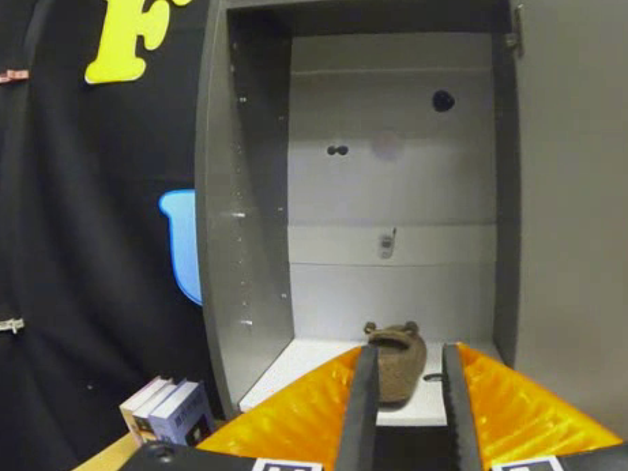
- how far is it the grey shoe cabinet seen at (241, 196) to the spot at pixel (282, 183)
- 148 millimeters or so.
- What's the distance to the spot at pixel (322, 432) from the camera position?
- I'd estimate 103 millimeters.
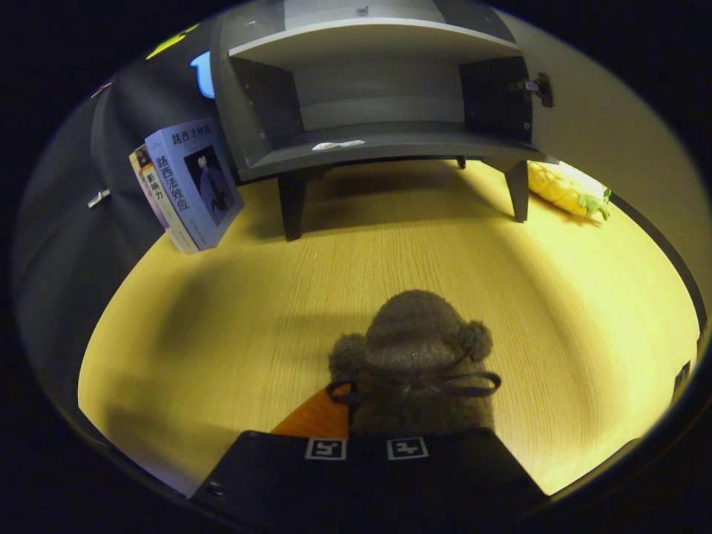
- how far is it the spot at pixel (503, 288) to the small white scrap seen at (343, 144)
- 251 millimeters or so.
- What's the distance to the wooden floor seen at (243, 311) from the camera position?
- I'd estimate 251 millimeters.
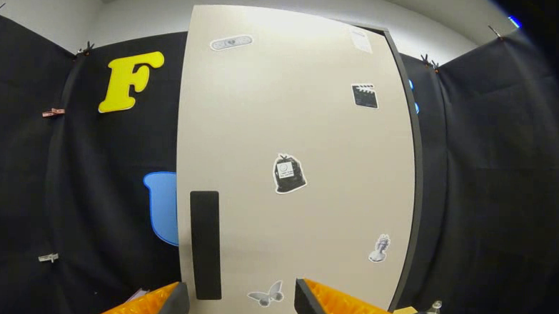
- how far is it the spot at pixel (166, 281) to the spot at pixel (74, 237)
- 435 millimeters or so.
- What's the distance to the spot at pixel (70, 240) from the camera position?
- I'd estimate 584 millimeters.
